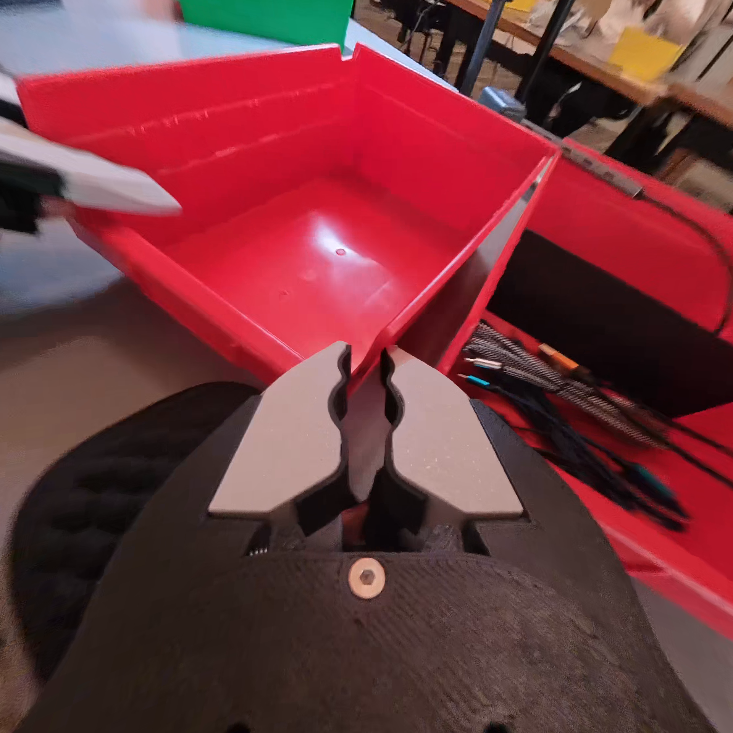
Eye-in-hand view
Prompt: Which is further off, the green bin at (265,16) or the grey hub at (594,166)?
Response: the green bin

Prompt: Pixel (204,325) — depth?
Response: 6.2 inches

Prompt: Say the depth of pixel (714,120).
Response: 41.9 inches

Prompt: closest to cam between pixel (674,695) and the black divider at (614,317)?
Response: pixel (674,695)

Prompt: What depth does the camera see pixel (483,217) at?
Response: 12.2 inches

